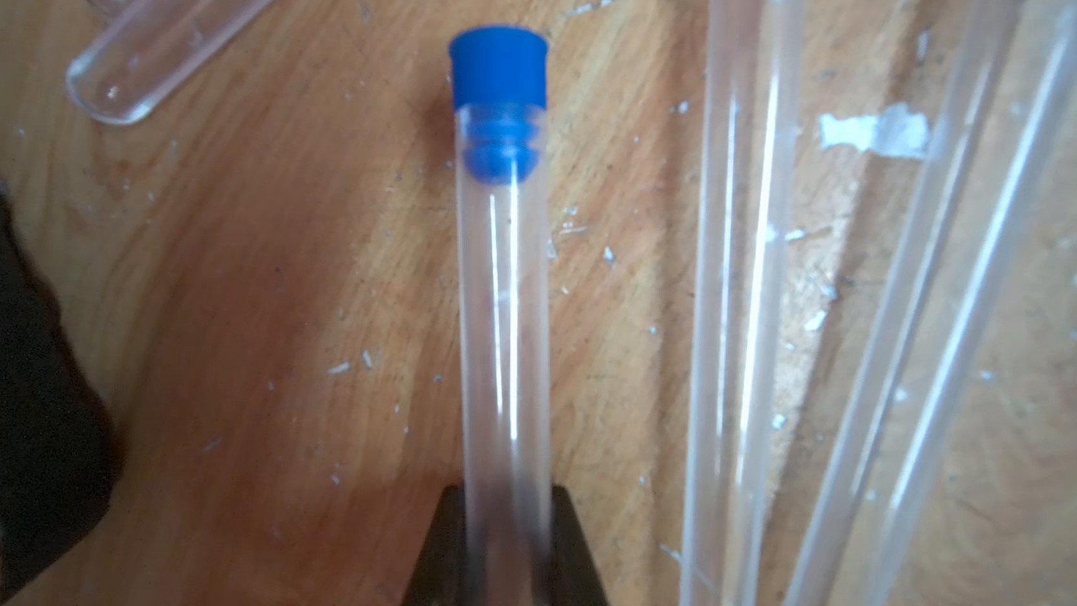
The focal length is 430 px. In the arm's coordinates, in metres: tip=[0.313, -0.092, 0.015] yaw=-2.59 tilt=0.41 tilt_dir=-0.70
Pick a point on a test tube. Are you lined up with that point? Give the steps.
Test tube: at (503, 544)
Where the gripper would land: (517, 510)
Error right in the picture ≈ -0.001 m
Error up in the picture ≈ 0.003 m
Picture right, in the arm's axes = (cos(yaw), sin(yaw)) = (cos(-2.59), sin(-2.59)) = (-0.852, -0.524)
Picture up, in the arm's axes = (-sin(yaw), cos(yaw)) = (0.524, -0.852)
Move = error right × picture right + error up × picture up = -0.001 × (-0.852, -0.524) + 0.003 × (0.524, -0.852) = (0.002, -0.002) m
Target = tip + move = (0.313, -0.092) + (0.002, -0.002) = (0.315, -0.094) m
Distance to move = √(0.002² + (-0.002)²) = 0.003 m
Lined up (within 0.02 m)? 0.003 < 0.02, so yes
